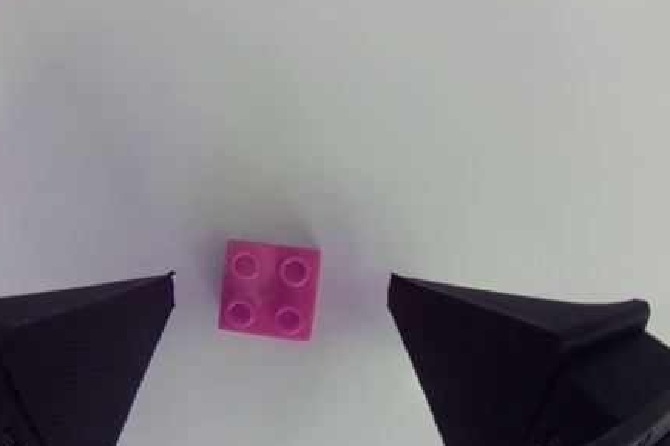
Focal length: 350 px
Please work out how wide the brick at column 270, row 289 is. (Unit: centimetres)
3.2
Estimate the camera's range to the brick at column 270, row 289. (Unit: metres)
0.113
